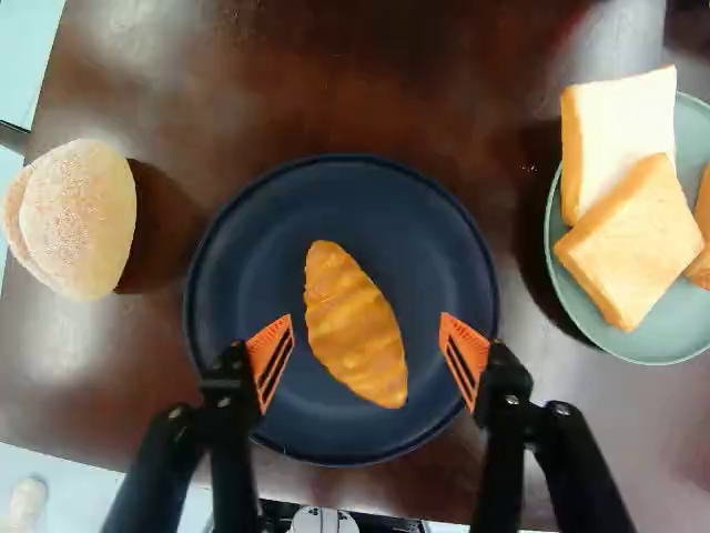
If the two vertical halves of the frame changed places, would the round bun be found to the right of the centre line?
yes
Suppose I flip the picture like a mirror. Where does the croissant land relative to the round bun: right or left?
left
